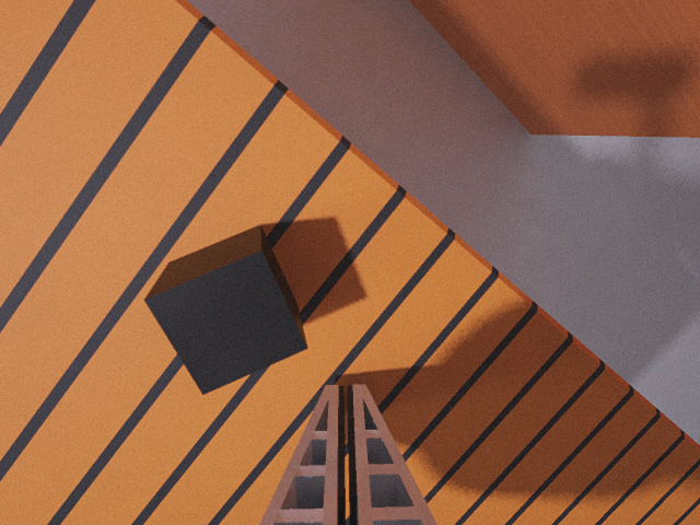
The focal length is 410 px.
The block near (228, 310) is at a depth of 3.6in.
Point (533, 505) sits 6.9in from the camera.
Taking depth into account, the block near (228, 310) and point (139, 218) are 1.5in apart.
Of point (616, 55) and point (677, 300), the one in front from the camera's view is point (616, 55).
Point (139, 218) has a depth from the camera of 4.3in.
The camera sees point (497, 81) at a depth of 28.4in.
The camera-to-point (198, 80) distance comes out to 4.0in.
